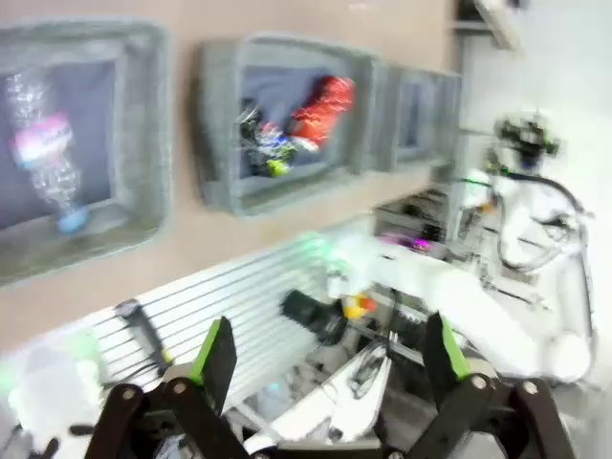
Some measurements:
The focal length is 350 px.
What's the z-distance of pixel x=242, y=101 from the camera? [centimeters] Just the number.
43.9
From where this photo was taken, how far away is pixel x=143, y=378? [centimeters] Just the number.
59.3
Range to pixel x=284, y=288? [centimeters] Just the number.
87.5
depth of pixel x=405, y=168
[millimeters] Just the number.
700
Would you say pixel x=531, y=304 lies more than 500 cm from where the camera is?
no
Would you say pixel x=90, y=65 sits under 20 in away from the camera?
yes
